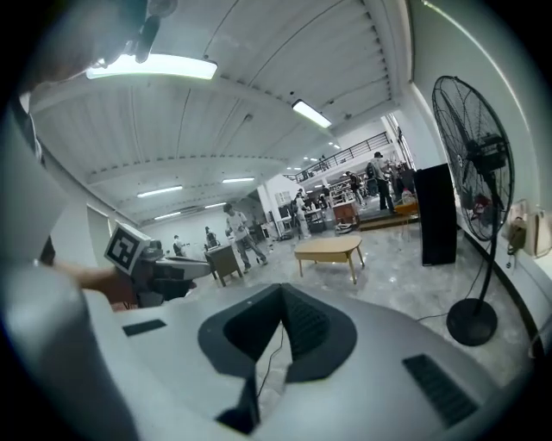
Operator: Tell me whether the surface at 245,131 is closer to the camera than the oval wooden low table near 328,249. Return JSON.
Robot: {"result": false}
Operator: Where along the depth axis is the surface at 260,181, counting from the camera? Give it in cm. Return JSON.
Robot: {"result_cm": 527}
Operator: Work out how far the surface at 193,122 is from the camera's viewpoint. Give it in cm. Return JSON.
Robot: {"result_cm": 157}
Operator: Verify: the surface at 335,272 has smaller depth from the camera than the surface at 259,230. Return JSON.
Robot: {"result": true}
Operator: Which is further into the scene, the surface at 238,127 or the surface at 341,284? Return JSON.
Robot: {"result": "surface at 238,127"}
